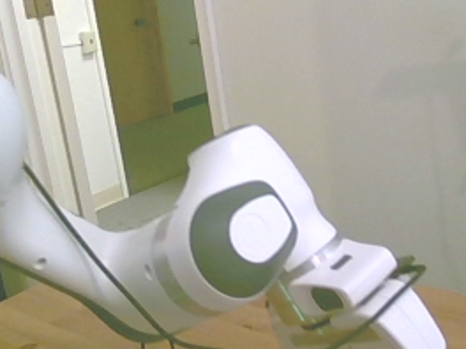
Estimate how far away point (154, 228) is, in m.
0.57
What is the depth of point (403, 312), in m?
0.56
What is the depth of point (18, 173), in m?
0.47
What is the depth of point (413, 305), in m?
0.57
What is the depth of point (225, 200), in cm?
54.2
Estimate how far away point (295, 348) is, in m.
0.70
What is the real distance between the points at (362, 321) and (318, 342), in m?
0.09
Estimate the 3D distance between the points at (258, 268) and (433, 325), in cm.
15.8
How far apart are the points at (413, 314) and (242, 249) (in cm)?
15.5
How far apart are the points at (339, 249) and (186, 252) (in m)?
0.16
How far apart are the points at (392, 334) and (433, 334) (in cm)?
3.8
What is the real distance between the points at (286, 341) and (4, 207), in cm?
33.8
